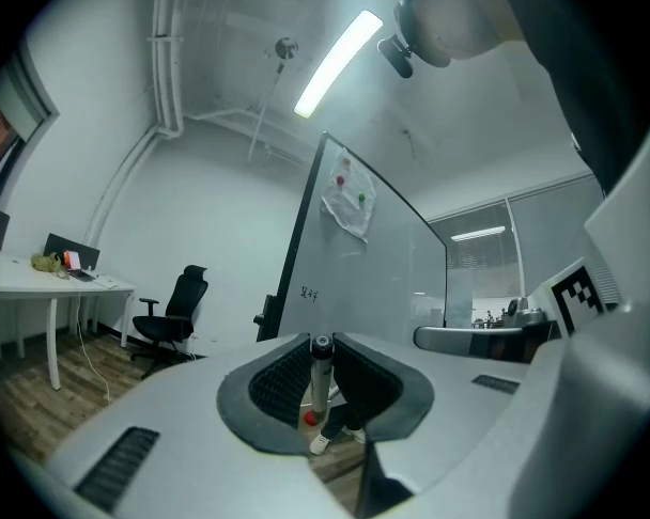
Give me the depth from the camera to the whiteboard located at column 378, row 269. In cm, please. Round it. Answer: About 55 centimeters.
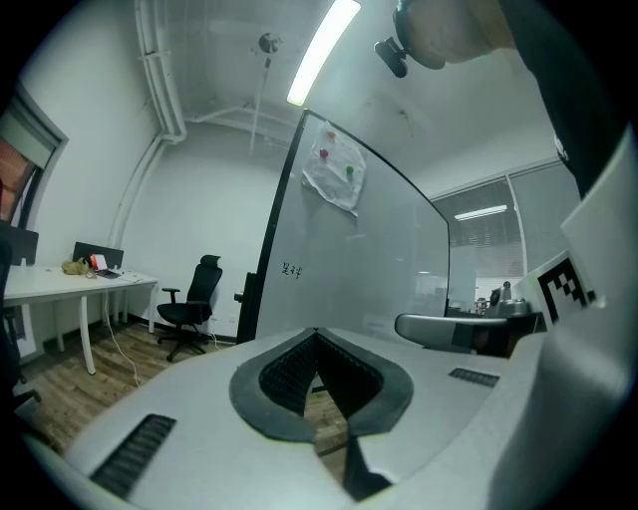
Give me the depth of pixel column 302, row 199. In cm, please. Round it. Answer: About 37 centimeters.
